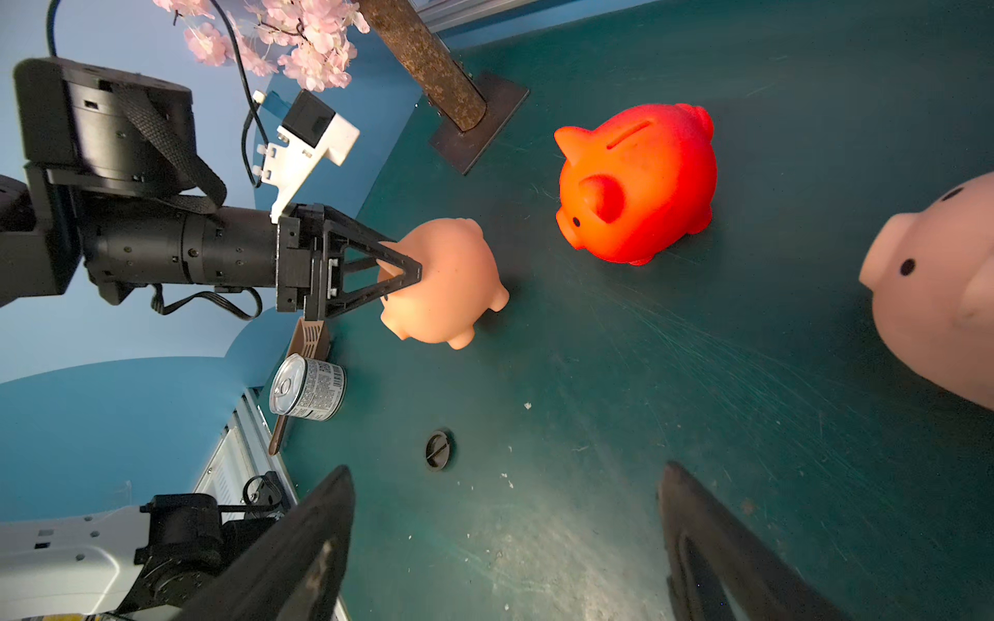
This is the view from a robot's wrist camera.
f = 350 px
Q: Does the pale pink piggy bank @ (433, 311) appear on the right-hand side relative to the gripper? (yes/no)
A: no
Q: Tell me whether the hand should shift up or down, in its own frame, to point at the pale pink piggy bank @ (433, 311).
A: down
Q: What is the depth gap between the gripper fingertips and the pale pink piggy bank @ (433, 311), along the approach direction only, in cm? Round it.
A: 21 centimetres
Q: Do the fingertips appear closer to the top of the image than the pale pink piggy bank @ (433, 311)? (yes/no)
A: no
